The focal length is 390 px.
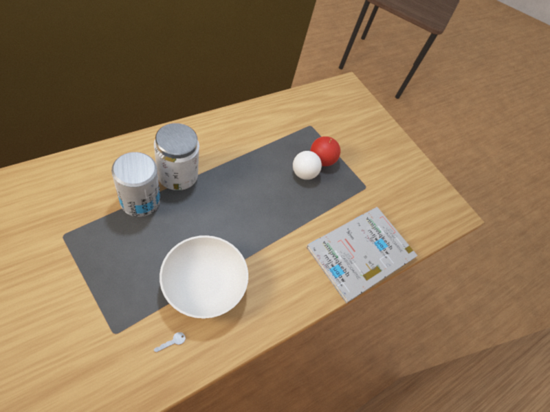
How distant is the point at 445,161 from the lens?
6.999 feet

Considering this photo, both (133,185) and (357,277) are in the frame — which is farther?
(357,277)

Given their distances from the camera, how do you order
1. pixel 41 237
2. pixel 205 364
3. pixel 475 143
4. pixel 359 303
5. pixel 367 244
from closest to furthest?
pixel 205 364
pixel 41 237
pixel 367 244
pixel 359 303
pixel 475 143

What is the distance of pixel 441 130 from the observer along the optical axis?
88.92 inches

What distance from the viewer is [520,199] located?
82.31 inches

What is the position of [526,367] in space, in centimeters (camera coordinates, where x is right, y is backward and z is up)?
(45.4, -71.2, -29.3)

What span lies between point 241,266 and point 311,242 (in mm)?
157

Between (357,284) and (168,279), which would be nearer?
(168,279)

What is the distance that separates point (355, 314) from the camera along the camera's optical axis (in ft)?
5.179

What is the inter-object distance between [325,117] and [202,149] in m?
0.327

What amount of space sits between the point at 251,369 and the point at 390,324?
587 mm

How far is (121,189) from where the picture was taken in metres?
0.671

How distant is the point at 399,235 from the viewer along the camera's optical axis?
2.716 ft

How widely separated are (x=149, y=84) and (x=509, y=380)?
1060 millimetres

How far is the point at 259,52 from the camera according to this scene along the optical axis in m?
1.191

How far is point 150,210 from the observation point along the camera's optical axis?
74.2cm

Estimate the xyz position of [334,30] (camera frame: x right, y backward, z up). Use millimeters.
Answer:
(388, -2570, 1145)
